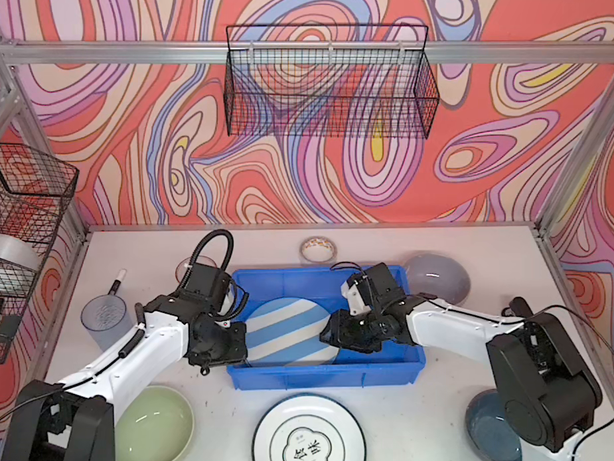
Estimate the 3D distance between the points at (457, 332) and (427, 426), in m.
0.341
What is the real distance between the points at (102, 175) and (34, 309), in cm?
34.2
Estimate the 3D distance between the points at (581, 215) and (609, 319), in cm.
25.8
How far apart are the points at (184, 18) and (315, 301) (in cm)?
61.1
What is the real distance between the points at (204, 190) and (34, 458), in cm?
83.1
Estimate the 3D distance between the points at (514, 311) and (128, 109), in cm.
92.5
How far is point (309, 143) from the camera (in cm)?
111.5
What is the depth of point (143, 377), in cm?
55.3
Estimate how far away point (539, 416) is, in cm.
52.8
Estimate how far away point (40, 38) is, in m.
0.914
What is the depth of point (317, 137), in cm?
111.4
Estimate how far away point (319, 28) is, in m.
0.929
